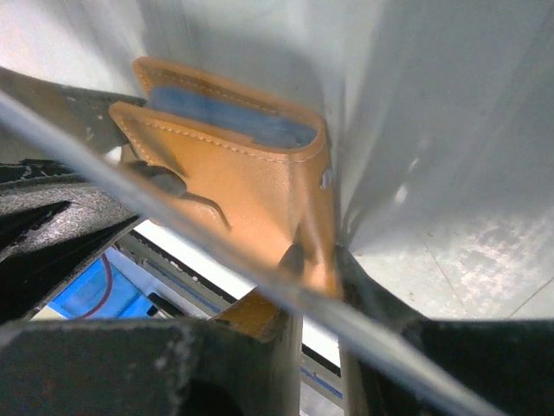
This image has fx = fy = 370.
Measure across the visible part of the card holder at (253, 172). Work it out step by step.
Actual size ≈ 8.8 cm
Edge pixels: (115, 103), (332, 209)
Apparent size = √((332 - 115)² + (209 - 103)²) = 242 px
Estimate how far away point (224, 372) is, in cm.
3.8
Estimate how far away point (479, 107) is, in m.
0.074
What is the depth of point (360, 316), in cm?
8.0
